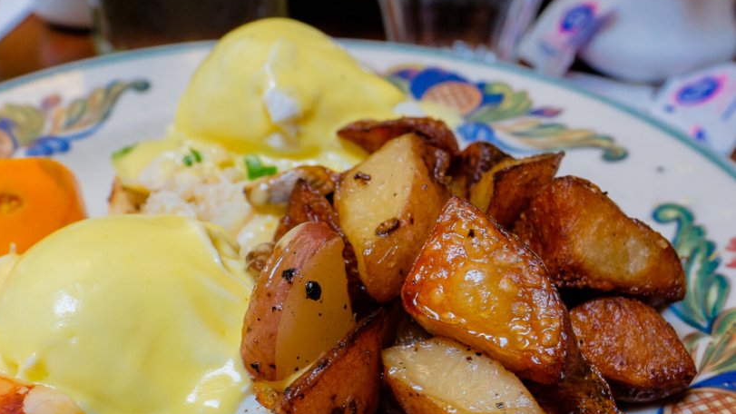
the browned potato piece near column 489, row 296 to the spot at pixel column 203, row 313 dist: 6.1 centimetres
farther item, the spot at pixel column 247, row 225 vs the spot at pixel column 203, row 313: the spot at pixel column 247, row 225
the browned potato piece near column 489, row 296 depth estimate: 18.2 centimetres
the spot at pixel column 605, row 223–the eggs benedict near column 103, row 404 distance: 11.5 centimetres
